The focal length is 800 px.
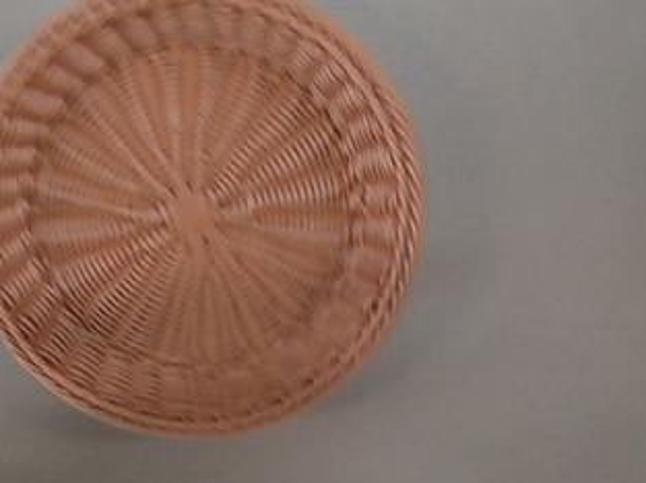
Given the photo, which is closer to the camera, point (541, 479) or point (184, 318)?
point (184, 318)

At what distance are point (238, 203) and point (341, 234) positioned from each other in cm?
7.4

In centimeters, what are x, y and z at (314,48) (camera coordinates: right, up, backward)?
(-0.7, 11.5, -50.7)

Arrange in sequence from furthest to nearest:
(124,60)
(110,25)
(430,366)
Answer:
(430,366)
(124,60)
(110,25)

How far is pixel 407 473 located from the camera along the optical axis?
0.613 meters

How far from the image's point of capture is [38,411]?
0.563 m

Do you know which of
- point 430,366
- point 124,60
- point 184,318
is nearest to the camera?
point 124,60

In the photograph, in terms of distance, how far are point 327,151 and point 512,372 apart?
0.715 ft

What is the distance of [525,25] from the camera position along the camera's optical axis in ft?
1.887

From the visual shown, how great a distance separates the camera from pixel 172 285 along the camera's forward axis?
55.2cm

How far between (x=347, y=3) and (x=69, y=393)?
316 millimetres

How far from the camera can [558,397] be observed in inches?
24.43

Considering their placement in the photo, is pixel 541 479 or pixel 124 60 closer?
pixel 124 60

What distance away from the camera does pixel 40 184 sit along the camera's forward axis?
0.527m

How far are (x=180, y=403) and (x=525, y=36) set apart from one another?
0.338 m

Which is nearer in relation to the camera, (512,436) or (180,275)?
(180,275)

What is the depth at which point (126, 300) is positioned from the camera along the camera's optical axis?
54.8 cm

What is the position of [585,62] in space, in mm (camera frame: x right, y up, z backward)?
(172, 116, -585)

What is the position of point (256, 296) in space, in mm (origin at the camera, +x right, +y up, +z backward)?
(-47, -39, -561)

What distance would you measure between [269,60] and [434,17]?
0.116 metres

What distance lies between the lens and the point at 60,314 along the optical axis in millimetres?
535

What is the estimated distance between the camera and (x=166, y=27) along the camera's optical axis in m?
0.508

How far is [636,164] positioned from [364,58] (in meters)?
0.223
